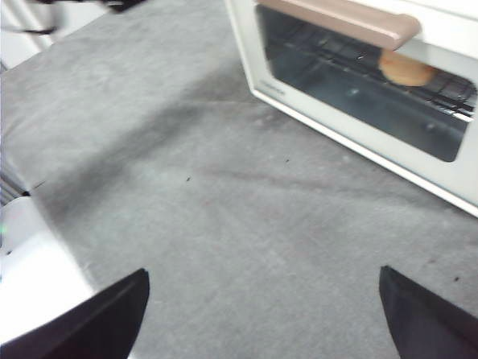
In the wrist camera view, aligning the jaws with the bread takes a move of 123 mm right and 56 mm up.
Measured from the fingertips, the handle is 189 mm away.
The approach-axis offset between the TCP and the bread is 236 mm.
